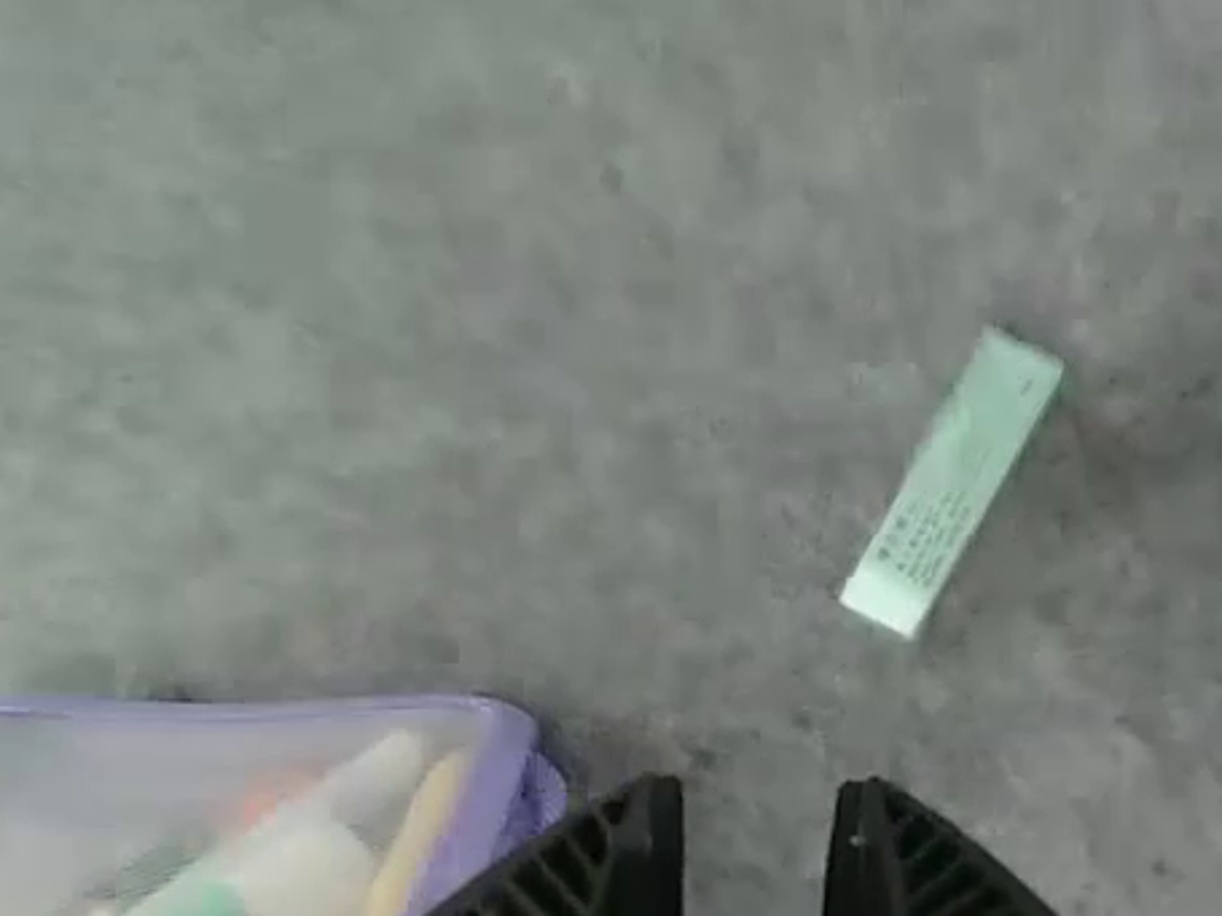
Tell me the actual length of the pale green slip. Round it. Spell it out. -> seven centimetres
the pale green slip, width
Round it. Spell it out. -> two centimetres
Find the depth of the pale green slip. Round it. Spell it out. -> twenty-six centimetres
